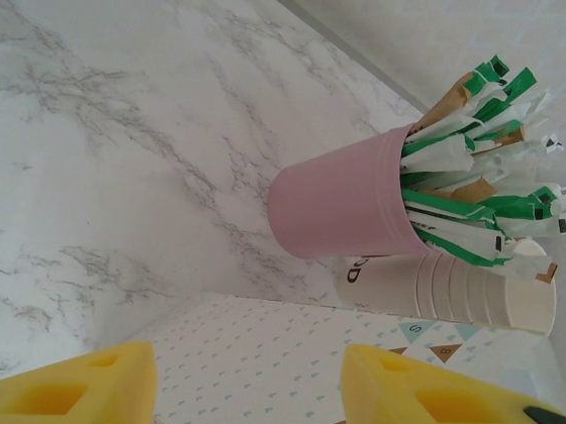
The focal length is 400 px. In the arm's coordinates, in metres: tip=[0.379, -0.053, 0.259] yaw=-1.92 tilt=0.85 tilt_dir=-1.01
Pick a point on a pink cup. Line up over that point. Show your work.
Pink cup: at (334, 202)
Going straight down, the gripper lands at: (64, 311)
Gap right in the picture: about 0.193 m
Gap up in the picture: about 0.095 m
Picture right, in the arm's axes = (cos(yaw), sin(yaw)) = (cos(-1.92), sin(-1.92)) = (-0.342, -0.940)
Picture up, in the arm's axes = (-sin(yaw), cos(yaw)) = (0.940, -0.342)
Move = gap right * picture right + gap up * picture up = 0.193 * (-0.342, -0.940) + 0.095 * (0.940, -0.342) = (0.023, -0.214) m
Target = tip + move = (0.379, -0.053) + (0.023, -0.214) = (0.402, -0.267) m
Length of the move = sqrt(0.023^2 + (-0.214)^2) = 0.215 m
Lined up to begin with (within 0.02 m)? 0.215 >= 0.02, so no
